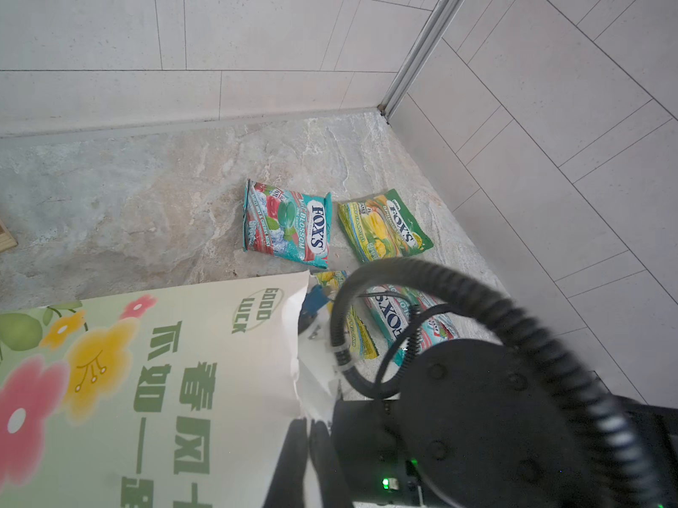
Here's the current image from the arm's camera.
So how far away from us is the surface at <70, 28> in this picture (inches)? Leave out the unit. 13.1
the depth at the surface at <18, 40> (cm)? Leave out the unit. 31.1
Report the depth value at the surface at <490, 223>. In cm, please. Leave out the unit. 73.8
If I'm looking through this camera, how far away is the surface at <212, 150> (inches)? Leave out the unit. 19.0
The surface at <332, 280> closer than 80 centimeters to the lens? Yes
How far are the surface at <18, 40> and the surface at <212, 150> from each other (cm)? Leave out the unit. 25.0
